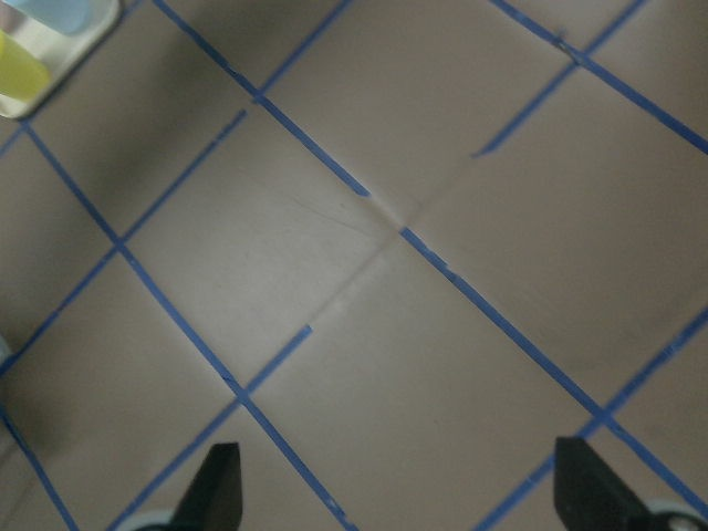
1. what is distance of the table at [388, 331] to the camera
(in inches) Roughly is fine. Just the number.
20
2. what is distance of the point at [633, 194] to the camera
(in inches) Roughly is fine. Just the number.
18
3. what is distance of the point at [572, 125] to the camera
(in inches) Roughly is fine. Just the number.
19
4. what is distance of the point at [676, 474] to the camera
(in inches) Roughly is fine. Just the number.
17
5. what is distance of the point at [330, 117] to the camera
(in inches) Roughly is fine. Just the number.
22
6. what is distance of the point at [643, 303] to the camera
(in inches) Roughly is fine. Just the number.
18
